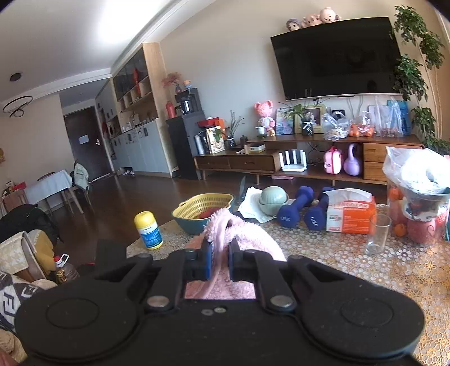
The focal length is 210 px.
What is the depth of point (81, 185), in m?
2.803
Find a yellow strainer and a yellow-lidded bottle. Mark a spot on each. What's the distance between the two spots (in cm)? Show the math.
Yellow strainer: at (201, 209), depth ≈ 71.7 cm
Yellow-lidded bottle: at (148, 230), depth ≈ 57.0 cm
Gap across the image ≈ 15.2 cm
Depth gap = 71.7 - 57.0 = 14.7 cm
Straight-line distance = √(gap across the image² + depth gap²) = √(15.2² + 14.7²) = 21.1 cm
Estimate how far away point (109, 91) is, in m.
3.945
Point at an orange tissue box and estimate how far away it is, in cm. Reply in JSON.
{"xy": [351, 213], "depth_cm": 42.7}
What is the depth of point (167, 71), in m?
2.872
